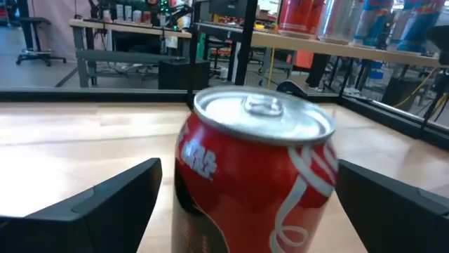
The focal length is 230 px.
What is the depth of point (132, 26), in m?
2.706
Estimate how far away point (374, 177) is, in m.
0.084
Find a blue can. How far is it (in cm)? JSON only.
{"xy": [376, 11], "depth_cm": 43.0}
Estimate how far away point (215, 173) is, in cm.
7.3
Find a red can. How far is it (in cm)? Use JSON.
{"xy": [297, 24], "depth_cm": 37.8}
